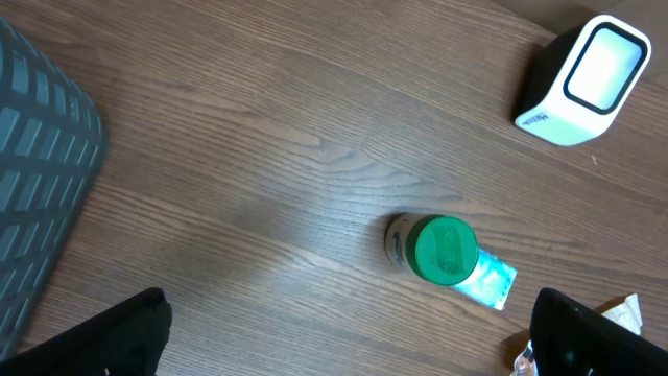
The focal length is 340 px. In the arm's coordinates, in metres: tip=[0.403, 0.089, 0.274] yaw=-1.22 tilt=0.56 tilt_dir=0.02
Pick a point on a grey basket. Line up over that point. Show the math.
Grey basket: pixel (52, 130)
Going straight down, the gripper lands at: (281, 237)
Error right in the image: about -0.158 m
Error up in the image: about 0.079 m
Image right, in the arm's axes = (cos(yaw), sin(yaw)) = (cos(-1.22), sin(-1.22)) = (0.344, -0.939)
Image up, in the arm's axes = (-sin(yaw), cos(yaw)) = (0.939, 0.344)
Move = error right * image right + error up * image up = -0.158 * (0.344, -0.939) + 0.079 * (0.939, 0.344) = (0.020, 0.176) m
New position = tip + move = (0.403, 0.089) + (0.020, 0.176) = (0.423, 0.265) m
Distance to move = sqrt(0.020^2 + 0.176^2) = 0.177 m
Lined up to begin with (within 0.02 m)? 0.177 >= 0.02, so no
